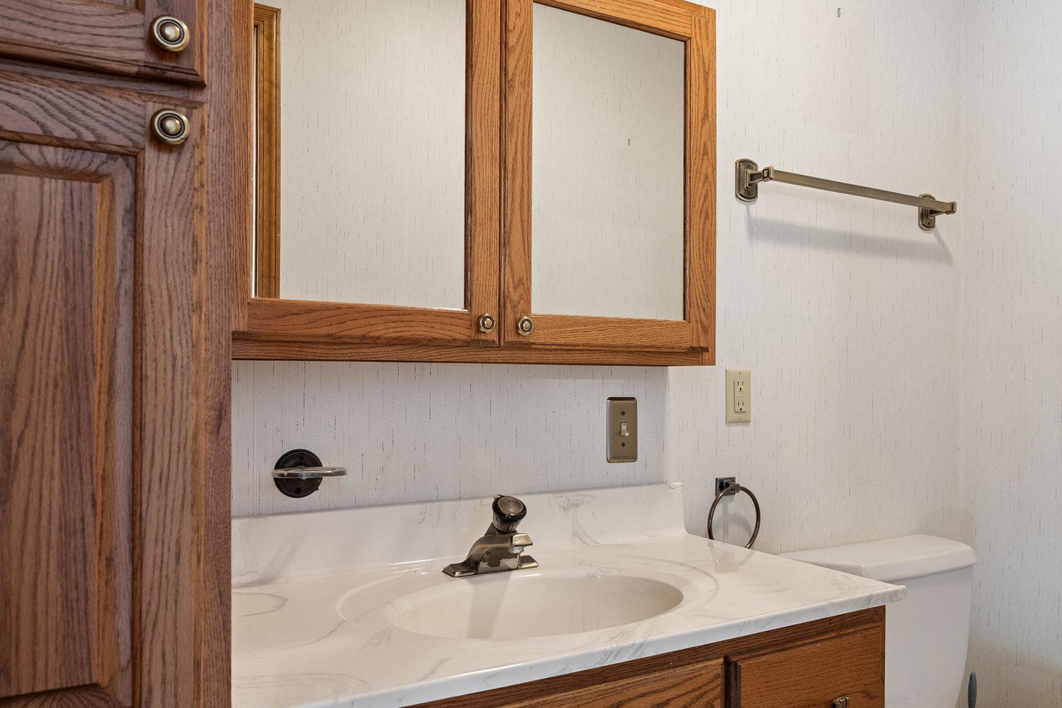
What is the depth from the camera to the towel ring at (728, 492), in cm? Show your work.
Edge pixels: (745, 486), (745, 548)
True size across the view ≈ 13.0 cm
Size in the image = 548 − 486 = 62 px
Focal length ≈ 830 px
Distance from the camera = focal length × true size ÷ size in the image = 830 × 13.0 ÷ 62 = 174.0 cm
